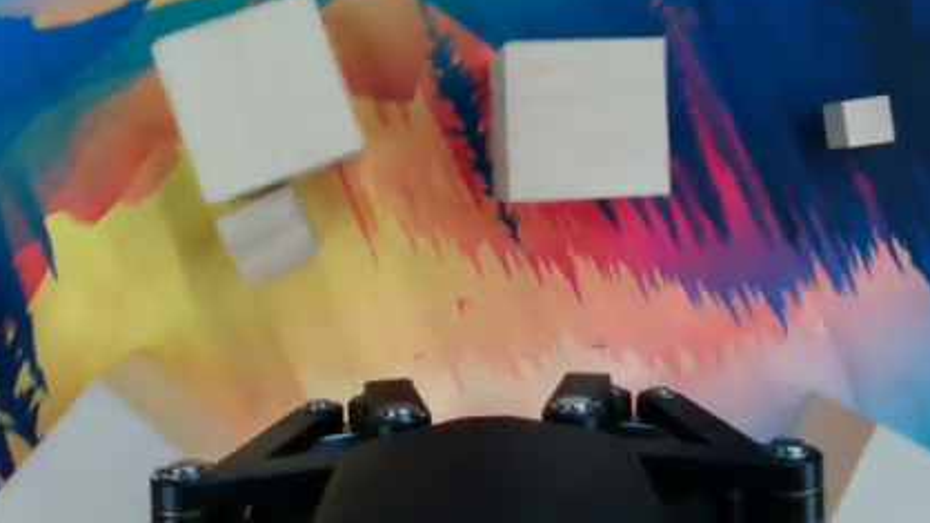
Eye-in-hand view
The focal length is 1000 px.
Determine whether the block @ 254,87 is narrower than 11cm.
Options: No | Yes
Yes
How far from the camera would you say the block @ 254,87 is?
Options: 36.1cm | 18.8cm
36.1cm
